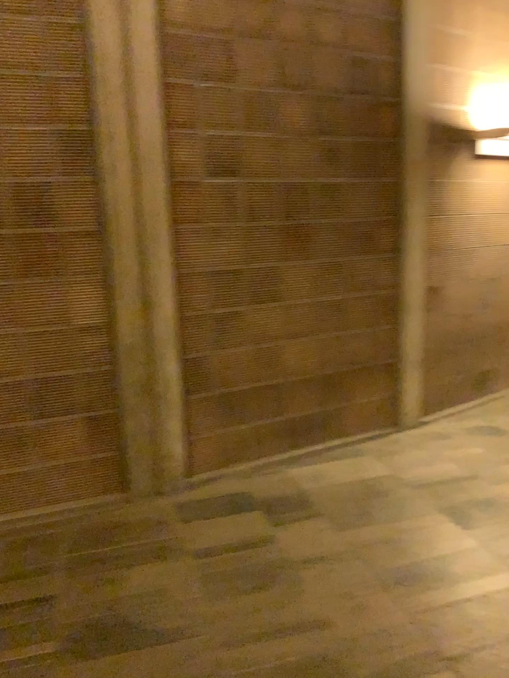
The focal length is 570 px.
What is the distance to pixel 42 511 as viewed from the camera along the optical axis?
3135 millimetres

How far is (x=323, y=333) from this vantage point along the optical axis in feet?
12.3

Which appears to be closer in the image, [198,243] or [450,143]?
[198,243]

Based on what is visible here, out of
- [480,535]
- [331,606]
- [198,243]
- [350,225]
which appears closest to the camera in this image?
[331,606]

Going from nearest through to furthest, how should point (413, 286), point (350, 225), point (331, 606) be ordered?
1. point (331, 606)
2. point (350, 225)
3. point (413, 286)

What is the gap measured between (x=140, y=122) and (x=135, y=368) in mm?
1322

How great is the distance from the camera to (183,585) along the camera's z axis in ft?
8.21

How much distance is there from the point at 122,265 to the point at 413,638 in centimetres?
221

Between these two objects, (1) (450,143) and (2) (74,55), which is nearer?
(2) (74,55)

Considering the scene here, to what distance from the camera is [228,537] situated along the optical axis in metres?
2.87

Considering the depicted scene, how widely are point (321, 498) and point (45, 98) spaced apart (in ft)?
8.45

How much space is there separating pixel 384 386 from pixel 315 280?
101 centimetres

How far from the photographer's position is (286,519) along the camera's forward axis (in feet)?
9.94

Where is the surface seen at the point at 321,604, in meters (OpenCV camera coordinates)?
(0.27, 1.10, 2.34)

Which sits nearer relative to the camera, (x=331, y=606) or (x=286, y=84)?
(x=331, y=606)

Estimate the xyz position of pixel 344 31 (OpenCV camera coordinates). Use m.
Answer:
(0.55, -1.87, 3.46)

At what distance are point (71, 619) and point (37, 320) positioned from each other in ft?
4.78

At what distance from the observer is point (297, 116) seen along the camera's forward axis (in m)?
3.41

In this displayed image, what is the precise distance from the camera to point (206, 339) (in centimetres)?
337

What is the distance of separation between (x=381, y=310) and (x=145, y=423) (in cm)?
181

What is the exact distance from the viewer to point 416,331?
412 centimetres

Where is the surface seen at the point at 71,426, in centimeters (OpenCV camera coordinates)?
(-102, 49, 312)

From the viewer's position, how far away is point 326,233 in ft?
11.9
